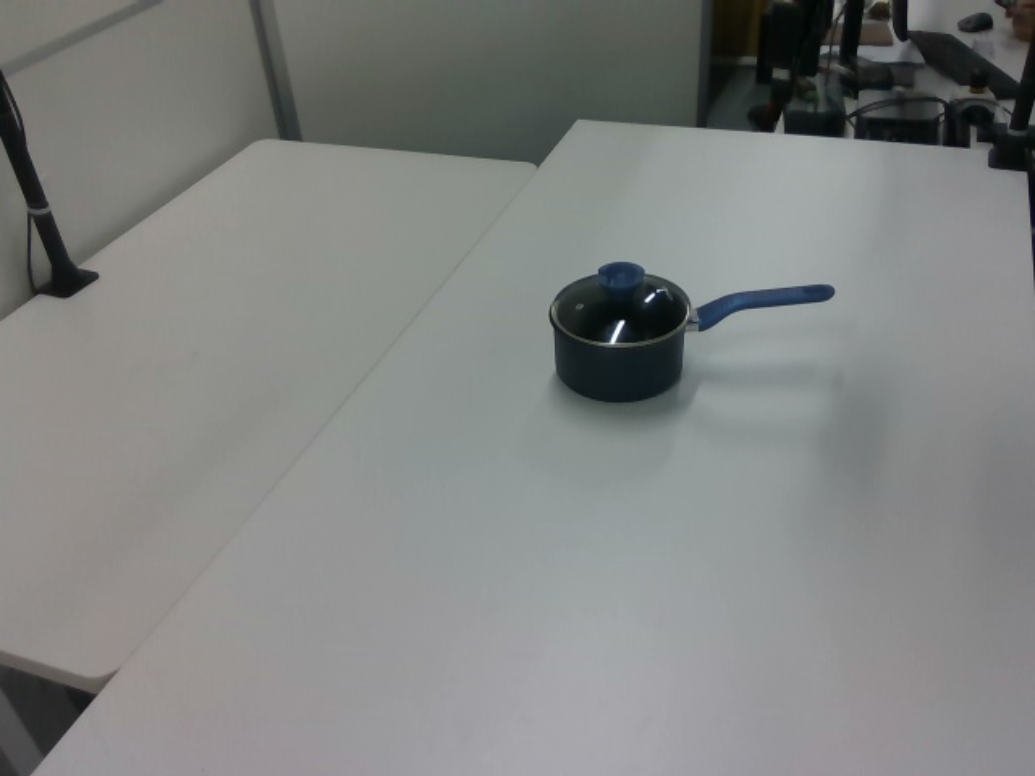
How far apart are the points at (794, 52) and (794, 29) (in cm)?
3.3
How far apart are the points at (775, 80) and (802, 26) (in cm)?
5.7
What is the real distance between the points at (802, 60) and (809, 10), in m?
0.10
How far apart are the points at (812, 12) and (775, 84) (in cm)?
7.6
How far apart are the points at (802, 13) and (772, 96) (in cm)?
8.3
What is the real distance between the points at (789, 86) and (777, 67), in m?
0.03
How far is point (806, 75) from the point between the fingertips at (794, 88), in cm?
4.3
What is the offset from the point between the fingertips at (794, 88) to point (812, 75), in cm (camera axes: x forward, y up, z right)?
2.6, 2.2, 2.7
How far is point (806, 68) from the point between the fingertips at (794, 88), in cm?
4.4
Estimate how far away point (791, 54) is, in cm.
97.1
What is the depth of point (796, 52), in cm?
98.8
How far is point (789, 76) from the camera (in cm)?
100.4
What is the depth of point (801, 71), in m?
1.09
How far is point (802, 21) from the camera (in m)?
0.99
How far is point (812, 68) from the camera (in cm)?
108.0
